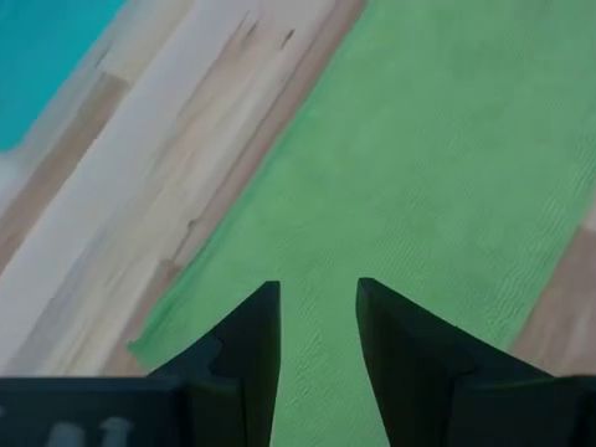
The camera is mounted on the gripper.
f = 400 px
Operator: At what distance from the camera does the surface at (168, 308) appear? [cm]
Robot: Judging by eye, the surface at (168, 308) is 21.3 cm from the camera.
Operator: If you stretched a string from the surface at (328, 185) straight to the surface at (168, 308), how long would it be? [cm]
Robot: The surface at (168, 308) lies at a distance from the surface at (328, 185) of about 10.9 cm.
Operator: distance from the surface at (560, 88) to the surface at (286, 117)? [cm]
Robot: The Euclidean distance from the surface at (560, 88) to the surface at (286, 117) measures 14.8 cm.
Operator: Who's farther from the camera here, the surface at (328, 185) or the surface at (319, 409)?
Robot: Of the surface at (328, 185) and the surface at (319, 409), the camera is farther from the surface at (328, 185).
